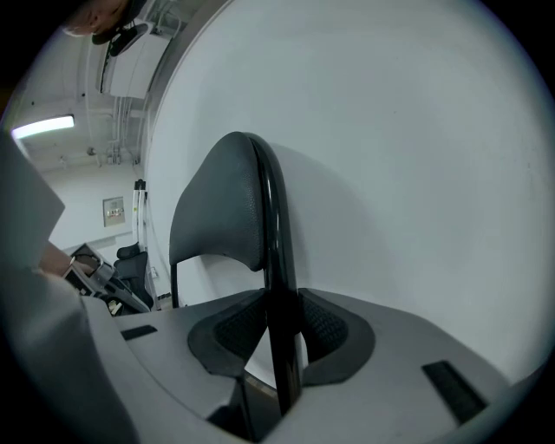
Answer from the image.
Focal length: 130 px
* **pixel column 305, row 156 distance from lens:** 15 centimetres
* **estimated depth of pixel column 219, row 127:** 22 centimetres
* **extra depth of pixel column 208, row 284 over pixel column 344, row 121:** 29 centimetres
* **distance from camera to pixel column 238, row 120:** 19 centimetres
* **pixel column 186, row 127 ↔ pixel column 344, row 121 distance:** 48 centimetres
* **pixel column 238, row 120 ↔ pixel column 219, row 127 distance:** 6 centimetres
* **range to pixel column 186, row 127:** 33 centimetres
